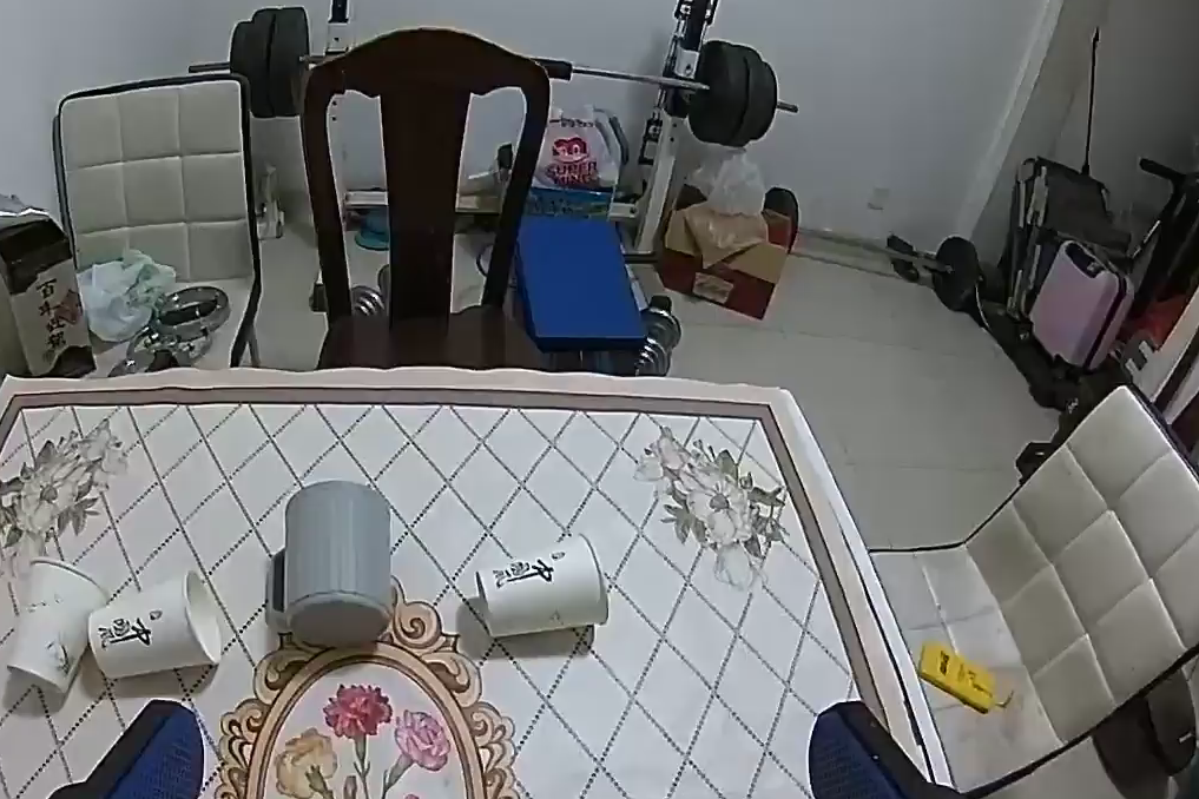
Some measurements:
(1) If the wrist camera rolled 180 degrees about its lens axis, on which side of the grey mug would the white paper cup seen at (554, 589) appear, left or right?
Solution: Left
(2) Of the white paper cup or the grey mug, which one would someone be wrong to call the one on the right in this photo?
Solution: The grey mug
